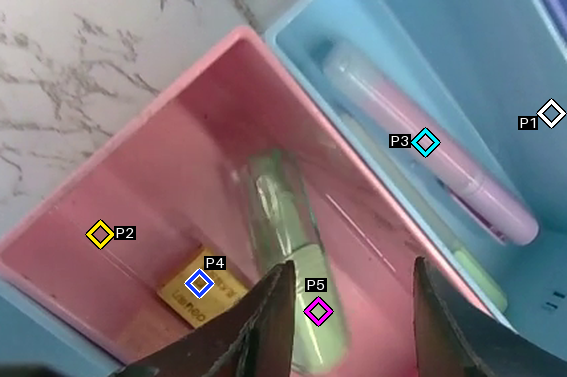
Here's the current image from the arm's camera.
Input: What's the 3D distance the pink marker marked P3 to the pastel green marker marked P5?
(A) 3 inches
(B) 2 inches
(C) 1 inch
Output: (A) 3 inches
